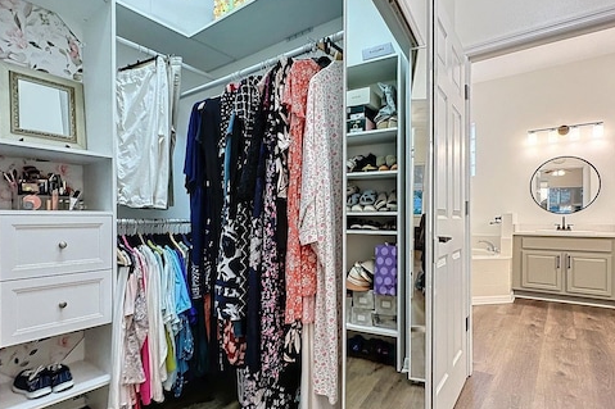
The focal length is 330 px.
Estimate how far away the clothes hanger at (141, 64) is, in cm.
164.8
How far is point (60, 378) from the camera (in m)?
1.382
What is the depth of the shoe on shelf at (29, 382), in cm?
133.4
